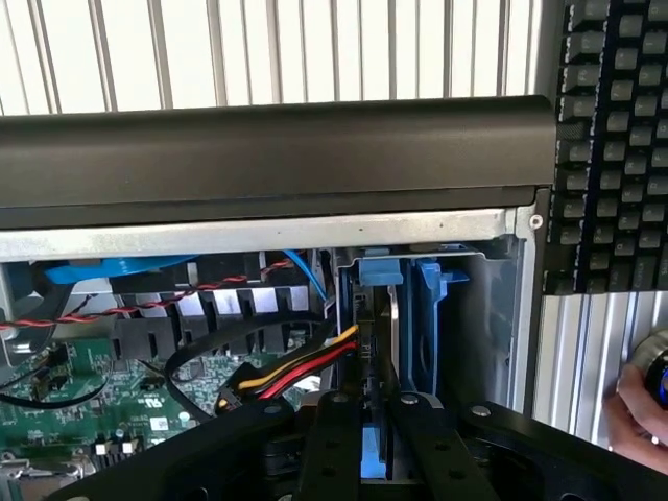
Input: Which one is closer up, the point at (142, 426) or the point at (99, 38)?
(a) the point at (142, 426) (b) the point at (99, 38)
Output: (b) the point at (99, 38)
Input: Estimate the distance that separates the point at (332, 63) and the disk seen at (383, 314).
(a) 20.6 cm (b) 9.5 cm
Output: (a) 20.6 cm
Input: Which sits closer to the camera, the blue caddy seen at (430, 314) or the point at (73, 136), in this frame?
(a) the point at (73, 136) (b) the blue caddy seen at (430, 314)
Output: (a) the point at (73, 136)
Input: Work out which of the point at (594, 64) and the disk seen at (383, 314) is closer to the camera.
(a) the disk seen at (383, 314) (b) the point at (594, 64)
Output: (a) the disk seen at (383, 314)
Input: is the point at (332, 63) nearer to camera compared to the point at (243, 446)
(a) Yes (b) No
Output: (b) No
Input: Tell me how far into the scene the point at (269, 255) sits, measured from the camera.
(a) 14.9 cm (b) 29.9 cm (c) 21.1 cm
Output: (c) 21.1 cm
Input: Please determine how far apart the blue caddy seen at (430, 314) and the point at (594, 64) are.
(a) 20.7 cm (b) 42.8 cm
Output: (a) 20.7 cm
